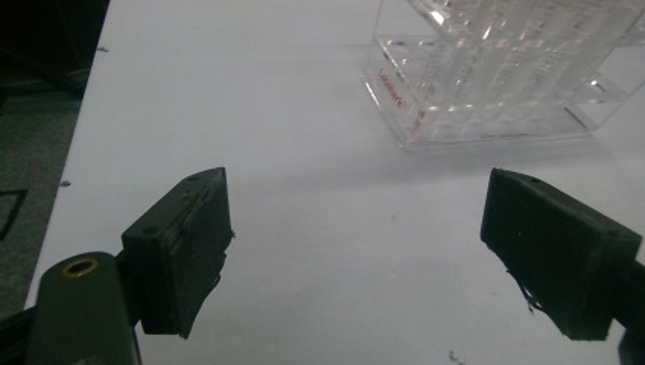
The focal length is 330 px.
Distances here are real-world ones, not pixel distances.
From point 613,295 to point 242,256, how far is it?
0.123 metres

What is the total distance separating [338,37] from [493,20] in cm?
15.7

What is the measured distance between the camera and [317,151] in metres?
0.193

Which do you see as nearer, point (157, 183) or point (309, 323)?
point (309, 323)

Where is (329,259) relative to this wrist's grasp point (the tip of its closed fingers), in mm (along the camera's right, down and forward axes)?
(-7, 33, 37)

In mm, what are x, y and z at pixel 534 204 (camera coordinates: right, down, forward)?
(52, 5, 81)

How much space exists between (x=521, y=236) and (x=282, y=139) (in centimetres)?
13.9

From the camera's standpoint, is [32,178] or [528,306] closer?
[528,306]

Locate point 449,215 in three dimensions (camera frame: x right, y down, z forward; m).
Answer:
(0.067, 0.017, 0.174)

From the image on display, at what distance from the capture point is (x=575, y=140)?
0.231 metres

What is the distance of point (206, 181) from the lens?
3.34 inches

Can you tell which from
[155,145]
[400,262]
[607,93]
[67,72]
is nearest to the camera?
[400,262]

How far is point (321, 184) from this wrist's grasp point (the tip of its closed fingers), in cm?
6.6

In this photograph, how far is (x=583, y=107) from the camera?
258 millimetres

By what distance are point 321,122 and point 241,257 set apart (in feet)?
0.337

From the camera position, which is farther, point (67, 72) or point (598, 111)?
point (67, 72)

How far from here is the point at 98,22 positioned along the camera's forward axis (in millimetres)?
1152

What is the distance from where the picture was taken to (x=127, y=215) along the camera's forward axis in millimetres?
150

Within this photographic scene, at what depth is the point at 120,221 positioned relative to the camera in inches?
5.83

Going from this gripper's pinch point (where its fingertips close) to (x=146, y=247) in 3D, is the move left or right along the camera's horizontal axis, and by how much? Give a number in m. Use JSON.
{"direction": "left", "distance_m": 0.044}

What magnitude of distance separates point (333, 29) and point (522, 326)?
0.262m

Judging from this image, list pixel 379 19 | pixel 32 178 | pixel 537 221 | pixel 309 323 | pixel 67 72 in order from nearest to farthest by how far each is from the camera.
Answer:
1. pixel 537 221
2. pixel 309 323
3. pixel 379 19
4. pixel 32 178
5. pixel 67 72

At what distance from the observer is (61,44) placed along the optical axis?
3.470 feet

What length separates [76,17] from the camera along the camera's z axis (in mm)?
1063

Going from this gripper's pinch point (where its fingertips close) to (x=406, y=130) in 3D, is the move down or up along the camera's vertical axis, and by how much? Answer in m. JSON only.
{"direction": "up", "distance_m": 0.035}

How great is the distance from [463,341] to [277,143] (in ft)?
0.440

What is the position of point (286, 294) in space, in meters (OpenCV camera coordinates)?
(-0.015, 0.046, 0.136)
